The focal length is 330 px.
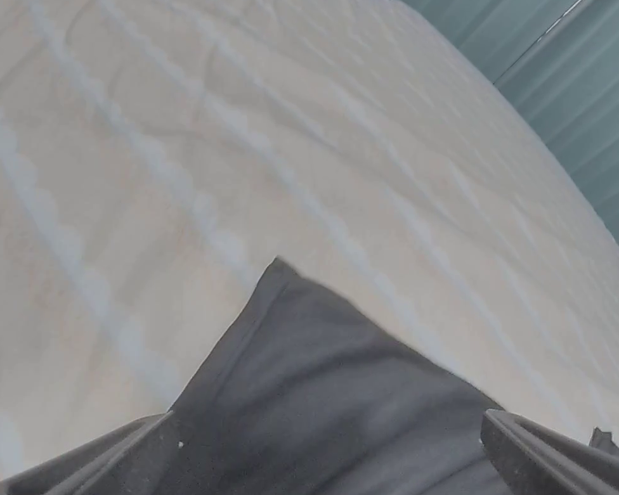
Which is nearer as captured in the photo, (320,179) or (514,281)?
(320,179)

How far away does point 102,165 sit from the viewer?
185 mm

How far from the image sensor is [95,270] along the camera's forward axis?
156 mm

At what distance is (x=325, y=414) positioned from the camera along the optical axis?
0.546 feet

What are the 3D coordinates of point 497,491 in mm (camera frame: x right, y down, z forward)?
(142, 186, 190)

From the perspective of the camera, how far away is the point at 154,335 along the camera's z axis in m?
0.157

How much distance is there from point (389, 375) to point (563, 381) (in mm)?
279

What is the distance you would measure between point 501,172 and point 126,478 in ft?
2.009

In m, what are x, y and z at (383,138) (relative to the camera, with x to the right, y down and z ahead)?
(0.081, -0.122, 0.353)

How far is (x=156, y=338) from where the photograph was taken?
0.157 m

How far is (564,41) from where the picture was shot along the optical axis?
3.069 feet

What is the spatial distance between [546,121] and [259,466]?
154.4 centimetres

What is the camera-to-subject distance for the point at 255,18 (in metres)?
0.389

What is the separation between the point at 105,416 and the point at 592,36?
1.631 meters

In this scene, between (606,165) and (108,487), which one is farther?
(606,165)

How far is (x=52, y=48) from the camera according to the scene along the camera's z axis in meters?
0.214

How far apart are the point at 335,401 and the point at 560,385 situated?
12.09 inches

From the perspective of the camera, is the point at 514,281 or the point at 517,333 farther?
the point at 514,281

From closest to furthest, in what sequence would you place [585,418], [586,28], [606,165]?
[585,418]
[586,28]
[606,165]

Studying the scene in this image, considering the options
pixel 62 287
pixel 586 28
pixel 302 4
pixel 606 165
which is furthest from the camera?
pixel 606 165

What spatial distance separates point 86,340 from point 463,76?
0.956 metres

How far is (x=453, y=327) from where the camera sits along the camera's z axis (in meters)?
0.259

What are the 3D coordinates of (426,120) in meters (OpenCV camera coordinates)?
(0.171, -0.188, 0.452)
